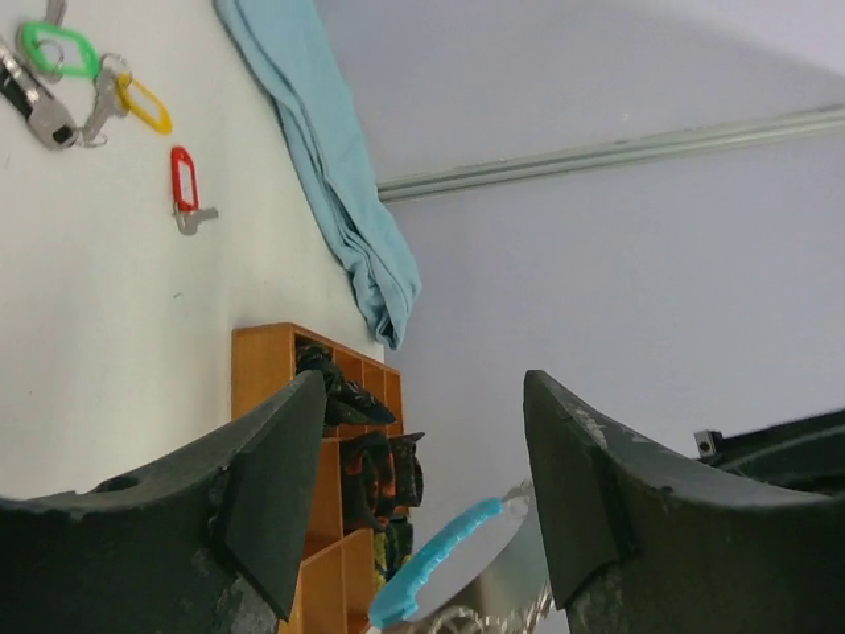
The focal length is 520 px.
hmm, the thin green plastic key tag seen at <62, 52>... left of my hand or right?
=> Left
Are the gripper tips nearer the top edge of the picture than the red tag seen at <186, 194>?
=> No
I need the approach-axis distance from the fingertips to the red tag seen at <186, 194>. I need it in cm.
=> 21.1 cm
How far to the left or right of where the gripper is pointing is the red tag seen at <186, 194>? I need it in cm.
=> Left 16.4 cm
